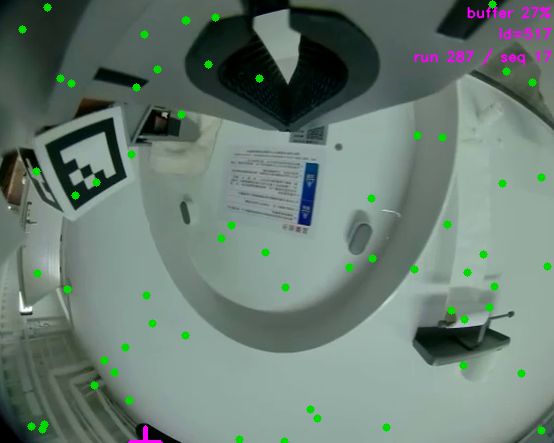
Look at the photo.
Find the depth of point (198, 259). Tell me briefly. About 26.5 cm from the camera.
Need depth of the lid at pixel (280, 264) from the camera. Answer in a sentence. The depth is 21.6 cm.
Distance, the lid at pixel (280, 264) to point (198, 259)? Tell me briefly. Just about 14.8 cm.
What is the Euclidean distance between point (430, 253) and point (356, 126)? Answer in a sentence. I'd say 34.1 cm.
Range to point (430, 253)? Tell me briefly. Roughly 27.5 cm.
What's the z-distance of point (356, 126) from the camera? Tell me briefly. Close to 16.1 cm.
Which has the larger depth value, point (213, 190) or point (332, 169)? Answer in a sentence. It would be point (213, 190).
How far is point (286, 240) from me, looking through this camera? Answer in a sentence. The camera is 20.9 cm from point (286, 240).
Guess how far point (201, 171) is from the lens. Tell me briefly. 23.6 cm.
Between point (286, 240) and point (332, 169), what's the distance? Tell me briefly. Around 10.7 cm.
